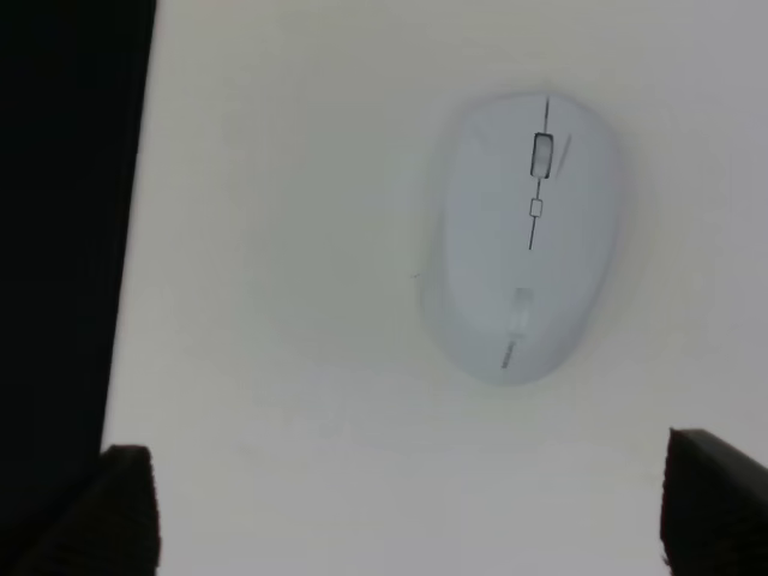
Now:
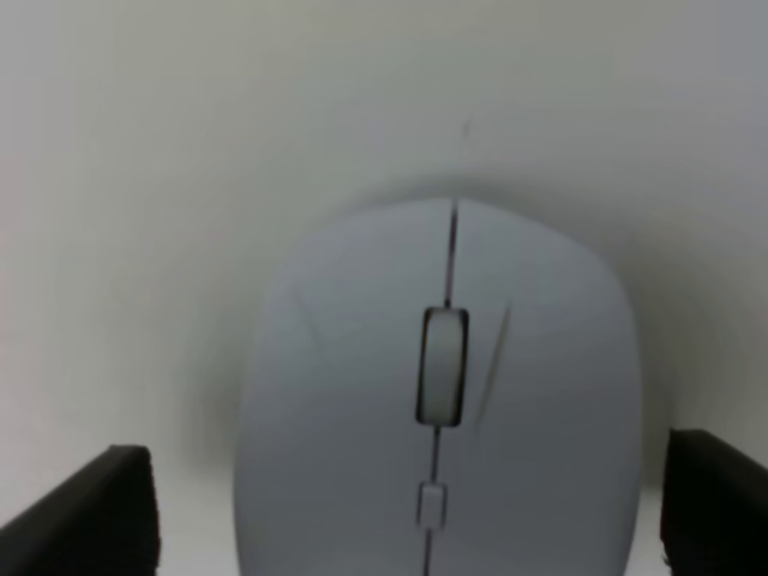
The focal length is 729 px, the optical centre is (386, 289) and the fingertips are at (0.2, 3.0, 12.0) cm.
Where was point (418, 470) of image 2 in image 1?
[530, 193]
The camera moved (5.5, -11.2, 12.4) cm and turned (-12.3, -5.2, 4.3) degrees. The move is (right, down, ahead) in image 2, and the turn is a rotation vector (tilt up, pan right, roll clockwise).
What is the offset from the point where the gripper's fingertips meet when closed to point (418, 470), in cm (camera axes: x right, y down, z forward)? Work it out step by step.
Match in image 1: (530, 193)
Lens distortion: small
With the camera's turn undone = (530, 193) rotated by (12.3, 5.2, -4.3) degrees = (596, 8)
Shift in y = 8 − 470 = -462 px
Pixels from centre = 8 − 289 = -281 px
Depth = (focal length × move down − pixels from centre × move ahead) ÷ shift = (729 × (-11.2) − (-281) × 12.4) ÷ (-462) = (-8164.8 − (-3484.4)) ÷ (-462) = -4680.4 ÷ (-462) = 10.1 cm
Right of the camera = (x − centre x) × depth ÷ focal length = (418 − 386) × 10.1 ÷ 729 = 0.4 cm
Down from the camera = (y − centre y) × depth ÷ focal length = (470 − 289) × 10.1 ÷ 729 = 2.5 cm
Offset = (right, down, depth) − fingertips = (0.4, 2.5, 10.1) − (0.2, 3.0, 12.0) = (0.2, -0.5, -1.9) cm
Would closing now pinch that exact spot? maybe
